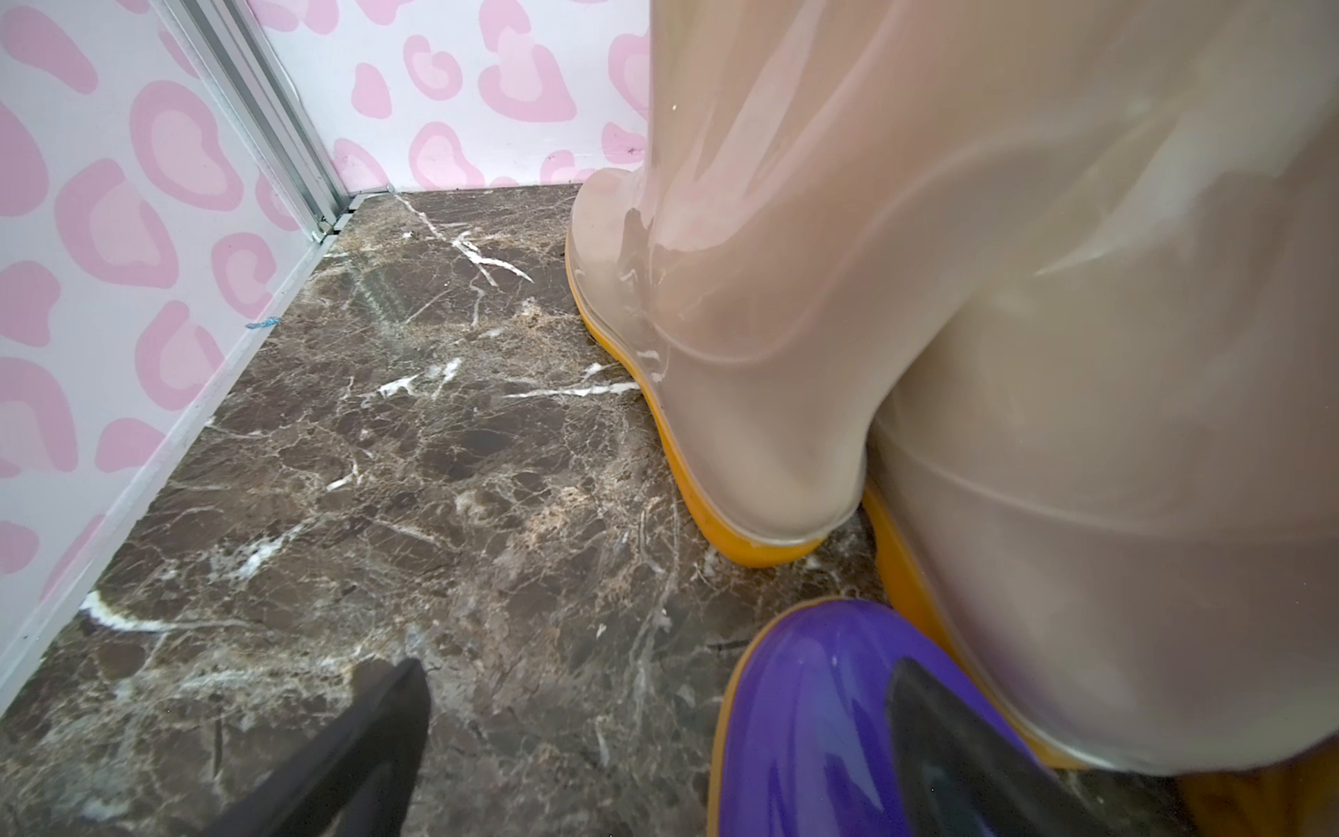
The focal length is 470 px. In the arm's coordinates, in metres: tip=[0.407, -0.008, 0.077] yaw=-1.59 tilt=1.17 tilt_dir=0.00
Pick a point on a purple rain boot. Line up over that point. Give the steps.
Purple rain boot: pixel (899, 710)
Spot straight below the gripper: (663, 738)
Gap right in the picture ≈ 0.047 m
Gap up in the picture ≈ -0.005 m (measured parallel to the ground, though from here the point appears above the landing spot)
Picture right, in the arm's axes = (cos(yaw), sin(yaw)) = (cos(-1.59), sin(-1.59)) = (-0.019, -1.000)
Picture up, in the arm's axes = (-sin(yaw), cos(yaw)) = (1.000, -0.019)
Move = gap right × picture right + gap up × picture up = 0.047 × (-0.019, -1.000) + (-0.005) × (1.000, -0.019) = (-0.006, -0.047) m
Goal = tip + move = (0.407, -0.008) + (-0.006, -0.047) = (0.401, -0.055) m
Length of the move = √((-0.006)² + (-0.047)²) = 0.047 m
Lined up before moving (within 0.02 m)? 0.047 ≥ 0.02, so no
